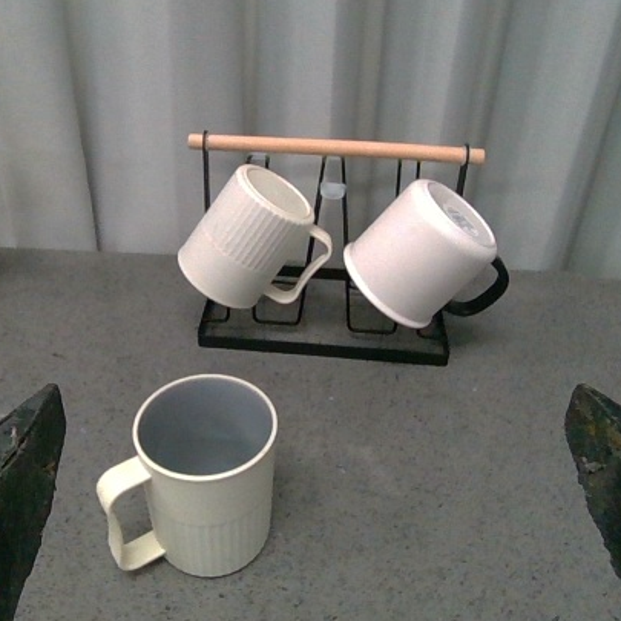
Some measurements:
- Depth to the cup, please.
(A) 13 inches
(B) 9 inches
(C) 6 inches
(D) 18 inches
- (A)
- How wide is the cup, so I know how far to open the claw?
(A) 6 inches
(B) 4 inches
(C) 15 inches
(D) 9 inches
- (B)
